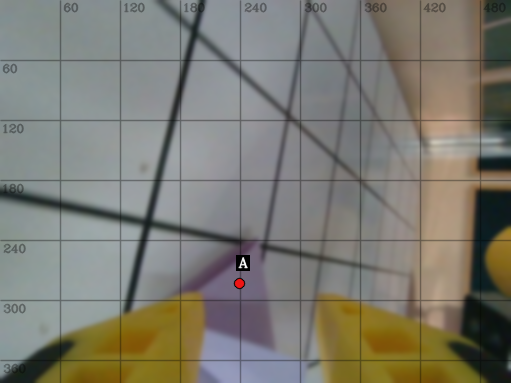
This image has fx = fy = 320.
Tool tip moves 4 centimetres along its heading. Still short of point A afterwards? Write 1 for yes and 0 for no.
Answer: 1
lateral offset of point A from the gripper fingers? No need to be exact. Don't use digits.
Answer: Left by one centimetre
